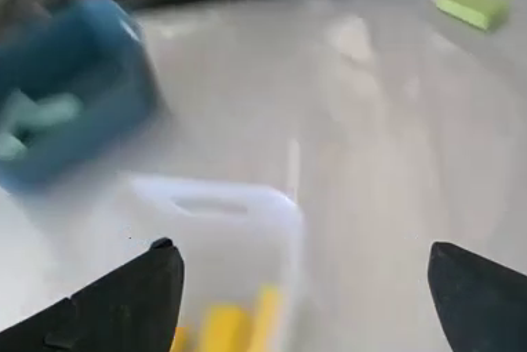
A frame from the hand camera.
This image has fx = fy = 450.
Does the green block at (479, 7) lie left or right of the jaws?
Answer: right
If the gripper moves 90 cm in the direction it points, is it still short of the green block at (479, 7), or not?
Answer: no
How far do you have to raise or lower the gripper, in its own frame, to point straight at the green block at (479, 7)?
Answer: up: 6.8 cm
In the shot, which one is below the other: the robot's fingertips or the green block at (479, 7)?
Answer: the robot's fingertips
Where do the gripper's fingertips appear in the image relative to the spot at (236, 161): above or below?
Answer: below
